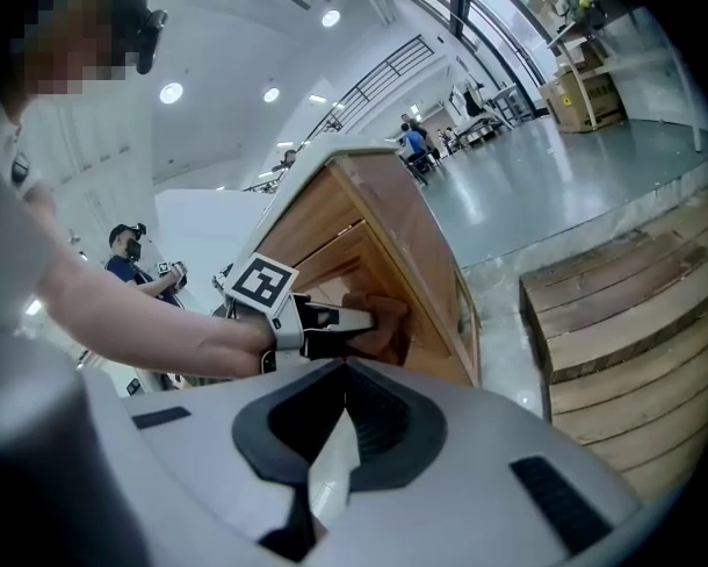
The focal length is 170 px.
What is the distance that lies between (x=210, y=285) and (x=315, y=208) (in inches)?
139.52

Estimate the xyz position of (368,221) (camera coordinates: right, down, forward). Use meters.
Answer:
(0.017, -0.070, 0.191)

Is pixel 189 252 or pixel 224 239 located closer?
pixel 189 252

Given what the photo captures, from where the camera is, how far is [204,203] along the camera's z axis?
10.259 ft

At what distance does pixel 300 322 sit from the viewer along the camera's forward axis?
17.8 cm

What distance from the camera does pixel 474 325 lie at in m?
0.516

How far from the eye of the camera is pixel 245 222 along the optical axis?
3787mm

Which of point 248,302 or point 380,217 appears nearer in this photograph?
point 248,302

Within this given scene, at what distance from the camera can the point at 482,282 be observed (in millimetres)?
568

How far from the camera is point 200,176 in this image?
11.359 feet

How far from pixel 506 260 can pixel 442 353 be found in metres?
0.450

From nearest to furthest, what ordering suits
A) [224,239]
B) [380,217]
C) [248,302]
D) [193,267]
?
1. [248,302]
2. [380,217]
3. [193,267]
4. [224,239]

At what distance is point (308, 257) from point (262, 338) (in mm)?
146

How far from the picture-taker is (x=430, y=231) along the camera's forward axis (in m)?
0.366

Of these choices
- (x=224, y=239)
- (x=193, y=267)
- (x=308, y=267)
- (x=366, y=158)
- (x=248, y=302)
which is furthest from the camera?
(x=224, y=239)

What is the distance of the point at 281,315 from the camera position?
174mm

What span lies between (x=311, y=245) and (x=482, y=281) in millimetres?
620

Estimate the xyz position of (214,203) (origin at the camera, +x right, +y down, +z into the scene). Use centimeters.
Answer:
(-338.4, -190.2, 331.7)

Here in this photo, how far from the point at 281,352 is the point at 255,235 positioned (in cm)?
21.9

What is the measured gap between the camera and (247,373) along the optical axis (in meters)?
0.160

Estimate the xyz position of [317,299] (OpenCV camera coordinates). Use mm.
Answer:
(-73, 32, 345)

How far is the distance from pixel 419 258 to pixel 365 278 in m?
0.084

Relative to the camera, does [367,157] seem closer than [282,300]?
No
